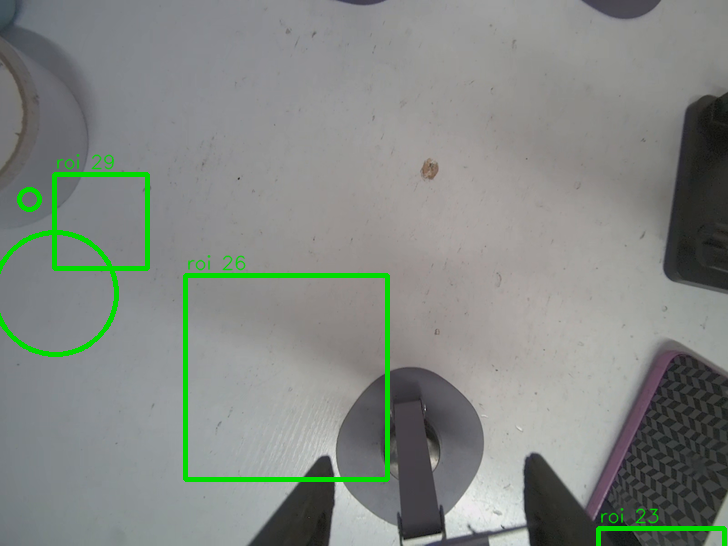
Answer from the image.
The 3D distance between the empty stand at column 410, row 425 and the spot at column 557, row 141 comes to 19 cm.
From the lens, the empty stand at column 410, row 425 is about 15 cm away.
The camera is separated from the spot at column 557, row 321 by 17 cm.
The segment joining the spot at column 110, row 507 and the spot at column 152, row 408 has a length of 5 cm.
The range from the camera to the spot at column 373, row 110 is 20 cm.
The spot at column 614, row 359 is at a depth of 17 cm.
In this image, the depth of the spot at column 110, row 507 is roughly 19 cm.
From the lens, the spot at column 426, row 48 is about 20 cm away.
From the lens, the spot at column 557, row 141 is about 19 cm away.
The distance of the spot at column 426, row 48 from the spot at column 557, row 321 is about 18 cm.
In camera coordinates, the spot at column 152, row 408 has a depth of 19 cm.
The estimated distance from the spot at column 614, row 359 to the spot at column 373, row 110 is 21 cm.
